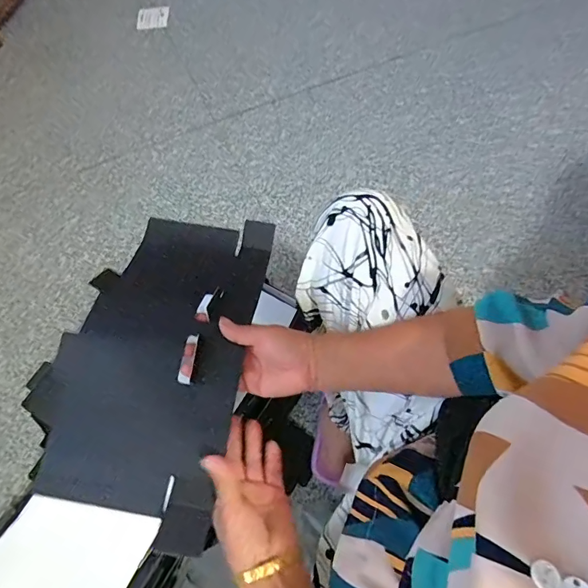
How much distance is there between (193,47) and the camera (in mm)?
1215

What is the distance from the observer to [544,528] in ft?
0.666

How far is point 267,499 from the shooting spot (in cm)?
41.2

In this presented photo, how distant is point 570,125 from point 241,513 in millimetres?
1206

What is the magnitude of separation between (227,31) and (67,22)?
1.855ft

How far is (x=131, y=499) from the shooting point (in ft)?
1.323

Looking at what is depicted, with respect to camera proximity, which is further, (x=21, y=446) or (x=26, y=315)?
(x=26, y=315)

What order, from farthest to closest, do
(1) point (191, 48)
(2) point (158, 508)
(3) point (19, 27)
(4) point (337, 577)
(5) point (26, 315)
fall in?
1. (3) point (19, 27)
2. (1) point (191, 48)
3. (5) point (26, 315)
4. (2) point (158, 508)
5. (4) point (337, 577)

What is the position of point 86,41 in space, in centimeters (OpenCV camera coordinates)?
(-64.6, -78.7, 126.7)

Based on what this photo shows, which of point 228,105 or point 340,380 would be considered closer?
point 340,380

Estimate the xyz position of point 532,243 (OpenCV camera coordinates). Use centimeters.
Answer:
(50.8, -10.8, 89.8)

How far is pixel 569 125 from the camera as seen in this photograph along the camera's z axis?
1.071 metres

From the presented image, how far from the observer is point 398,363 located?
39.6 centimetres

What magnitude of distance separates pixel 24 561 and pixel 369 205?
0.614 metres

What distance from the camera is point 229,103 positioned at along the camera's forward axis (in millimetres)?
1103

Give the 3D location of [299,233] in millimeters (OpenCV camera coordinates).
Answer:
(11, -133, 915)

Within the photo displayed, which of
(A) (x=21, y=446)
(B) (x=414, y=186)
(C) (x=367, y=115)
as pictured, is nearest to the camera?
(A) (x=21, y=446)

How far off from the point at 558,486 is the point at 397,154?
92.9 centimetres

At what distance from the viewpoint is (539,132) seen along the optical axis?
3.488 ft

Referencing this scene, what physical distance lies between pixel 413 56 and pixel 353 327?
3.440 ft

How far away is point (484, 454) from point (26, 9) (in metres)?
1.834

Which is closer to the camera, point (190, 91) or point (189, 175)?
point (189, 175)

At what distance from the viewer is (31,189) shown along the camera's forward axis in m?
0.995
